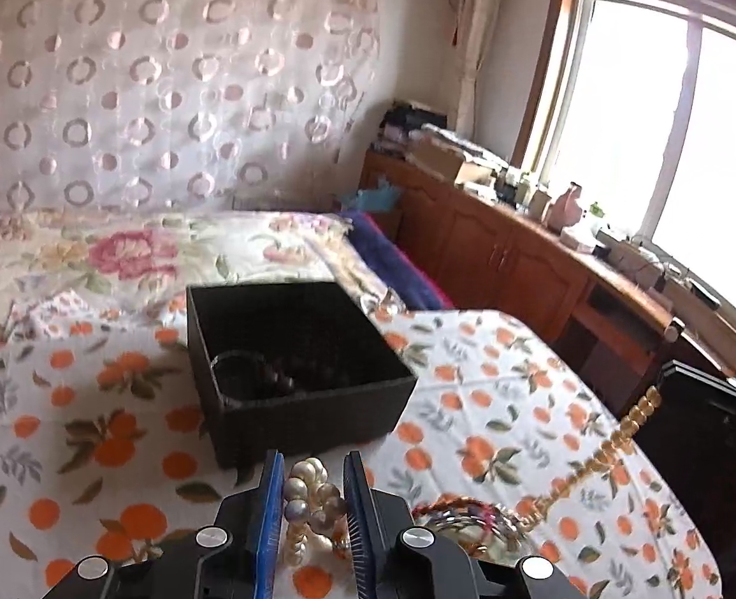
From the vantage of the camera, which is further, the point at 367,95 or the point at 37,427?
the point at 367,95

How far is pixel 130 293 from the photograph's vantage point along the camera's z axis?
79.7 centimetres

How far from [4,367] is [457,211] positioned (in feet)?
5.75

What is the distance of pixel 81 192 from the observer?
5.051ft

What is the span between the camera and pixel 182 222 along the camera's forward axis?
1170 mm

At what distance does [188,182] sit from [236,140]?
1.092ft

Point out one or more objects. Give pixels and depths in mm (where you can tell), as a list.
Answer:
- orange-print sheet (74, 442): 184 mm
- floral pillow (112, 256): 910 mm
- open black box (303, 420): 214 mm
- white pearl necklace (310, 509)

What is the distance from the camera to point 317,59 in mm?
1808

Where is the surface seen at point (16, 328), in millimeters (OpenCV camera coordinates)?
(-598, 21, 475)

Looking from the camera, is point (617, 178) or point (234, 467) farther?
point (617, 178)

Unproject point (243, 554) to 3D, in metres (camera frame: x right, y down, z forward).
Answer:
(-0.025, 0.052, 0.065)

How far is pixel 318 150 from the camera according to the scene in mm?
2095

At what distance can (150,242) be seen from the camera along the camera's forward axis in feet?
3.34

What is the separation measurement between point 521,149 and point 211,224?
1580 millimetres

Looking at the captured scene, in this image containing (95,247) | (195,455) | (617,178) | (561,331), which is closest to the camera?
(195,455)

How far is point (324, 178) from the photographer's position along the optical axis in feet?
7.20

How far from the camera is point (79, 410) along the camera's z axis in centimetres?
20.6

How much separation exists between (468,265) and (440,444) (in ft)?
4.93
